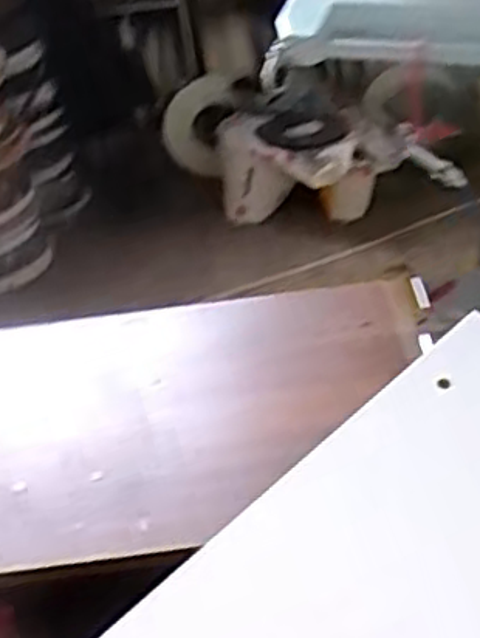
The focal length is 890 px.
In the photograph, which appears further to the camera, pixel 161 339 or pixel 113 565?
pixel 161 339

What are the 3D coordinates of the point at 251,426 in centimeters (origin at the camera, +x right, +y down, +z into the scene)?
(1.2, 10.4, 89.9)

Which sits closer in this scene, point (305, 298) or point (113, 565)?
point (113, 565)

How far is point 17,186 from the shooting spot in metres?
2.803

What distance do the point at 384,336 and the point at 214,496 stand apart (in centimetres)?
26.5

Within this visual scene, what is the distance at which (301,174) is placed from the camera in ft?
9.227

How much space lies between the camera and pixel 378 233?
2875 mm

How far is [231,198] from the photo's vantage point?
292.6 centimetres

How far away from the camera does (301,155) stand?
9.206 ft

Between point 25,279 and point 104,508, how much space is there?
81.02 inches

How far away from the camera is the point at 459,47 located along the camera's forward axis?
992 mm

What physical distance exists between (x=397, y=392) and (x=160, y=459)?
251 mm

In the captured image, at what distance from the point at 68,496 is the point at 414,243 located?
2.181 m

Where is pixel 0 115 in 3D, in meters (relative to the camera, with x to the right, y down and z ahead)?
(-0.711, -0.605, 2.626)

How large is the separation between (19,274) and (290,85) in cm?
104.9

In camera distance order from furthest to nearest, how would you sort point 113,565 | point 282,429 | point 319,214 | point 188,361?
1. point 319,214
2. point 188,361
3. point 282,429
4. point 113,565

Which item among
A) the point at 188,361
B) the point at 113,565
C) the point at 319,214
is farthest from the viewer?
the point at 319,214

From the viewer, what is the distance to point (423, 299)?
3.279ft

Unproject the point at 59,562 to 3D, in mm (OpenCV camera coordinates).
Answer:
(-153, 205, 801)

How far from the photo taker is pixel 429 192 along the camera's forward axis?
2.784 m

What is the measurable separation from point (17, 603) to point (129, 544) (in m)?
0.494

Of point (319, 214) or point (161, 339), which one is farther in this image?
point (319, 214)

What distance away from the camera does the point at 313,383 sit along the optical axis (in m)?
0.945
